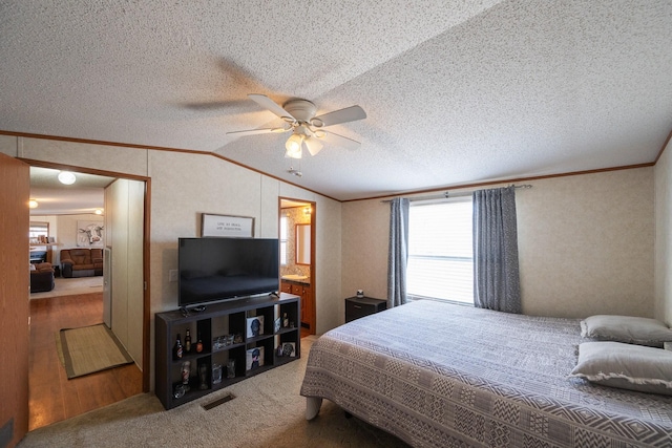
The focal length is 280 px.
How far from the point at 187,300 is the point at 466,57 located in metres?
3.04

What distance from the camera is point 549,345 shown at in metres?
2.18

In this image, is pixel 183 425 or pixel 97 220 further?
pixel 97 220

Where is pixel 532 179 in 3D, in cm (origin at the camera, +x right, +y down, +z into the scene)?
(228, -51, 328)

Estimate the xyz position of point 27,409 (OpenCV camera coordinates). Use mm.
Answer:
(-2439, 1471, 2248)

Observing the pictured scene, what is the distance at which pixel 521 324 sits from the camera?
8.94 ft

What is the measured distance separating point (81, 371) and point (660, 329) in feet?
17.8

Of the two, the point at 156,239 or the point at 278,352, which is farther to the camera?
the point at 278,352

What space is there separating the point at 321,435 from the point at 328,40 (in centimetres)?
268

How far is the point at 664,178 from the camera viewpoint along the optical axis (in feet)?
7.63

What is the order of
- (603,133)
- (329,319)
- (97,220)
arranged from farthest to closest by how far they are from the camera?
(97,220) → (329,319) → (603,133)

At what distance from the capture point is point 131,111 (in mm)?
2055

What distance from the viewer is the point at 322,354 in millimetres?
2346

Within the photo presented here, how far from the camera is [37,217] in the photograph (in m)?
10.3

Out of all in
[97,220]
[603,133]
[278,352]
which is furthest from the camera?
[97,220]

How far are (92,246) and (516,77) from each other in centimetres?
1414

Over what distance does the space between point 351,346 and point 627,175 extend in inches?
125

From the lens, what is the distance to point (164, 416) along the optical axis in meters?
2.47

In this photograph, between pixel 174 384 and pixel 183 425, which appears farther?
pixel 174 384

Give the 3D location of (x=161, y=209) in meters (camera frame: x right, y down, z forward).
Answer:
(-1.82, -0.15, 2.95)

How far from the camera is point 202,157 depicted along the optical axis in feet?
10.6

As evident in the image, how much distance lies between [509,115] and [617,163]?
1.64 metres

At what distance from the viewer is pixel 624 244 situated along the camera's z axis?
110 inches
